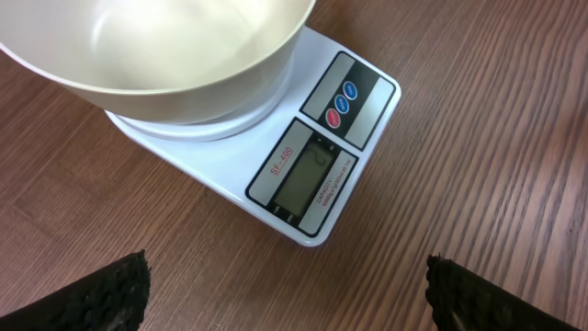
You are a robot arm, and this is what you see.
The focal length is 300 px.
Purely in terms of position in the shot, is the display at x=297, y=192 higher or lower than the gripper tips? The display at x=297, y=192 is higher in the shot.
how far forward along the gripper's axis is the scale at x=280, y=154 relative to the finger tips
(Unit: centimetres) Counting only the direction the gripper points, the scale at x=280, y=154 is ahead of the jaw tips by 12 cm.
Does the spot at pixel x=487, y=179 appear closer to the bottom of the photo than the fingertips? No.
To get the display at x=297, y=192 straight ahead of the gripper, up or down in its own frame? For pointing at the display at x=297, y=192, the required vertical shift in the gripper frame is down.
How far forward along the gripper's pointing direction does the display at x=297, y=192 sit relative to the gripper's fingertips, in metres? For the fingertips to be even with the display at x=297, y=192, the arm must advance 0.10 m.
